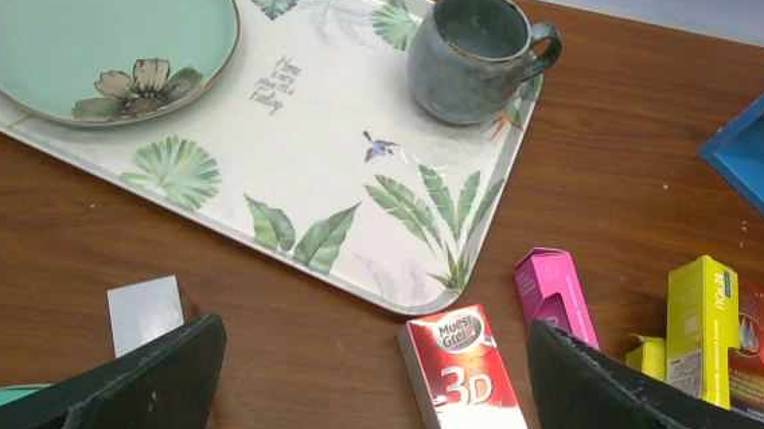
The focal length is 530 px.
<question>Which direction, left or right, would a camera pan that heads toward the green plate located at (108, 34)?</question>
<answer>Left.</answer>
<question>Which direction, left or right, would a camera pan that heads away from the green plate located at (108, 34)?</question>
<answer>Right.</answer>
